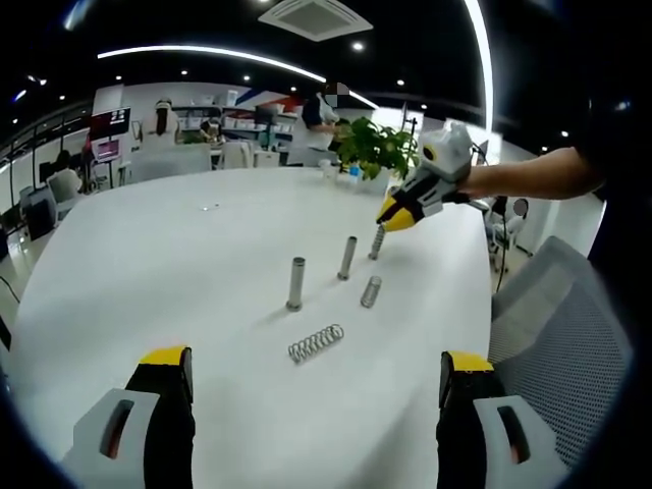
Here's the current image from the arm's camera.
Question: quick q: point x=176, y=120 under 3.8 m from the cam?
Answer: Yes

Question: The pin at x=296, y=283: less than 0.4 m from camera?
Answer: Yes

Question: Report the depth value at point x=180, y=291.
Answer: 0.204 m

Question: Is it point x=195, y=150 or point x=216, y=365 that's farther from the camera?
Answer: Point x=195, y=150

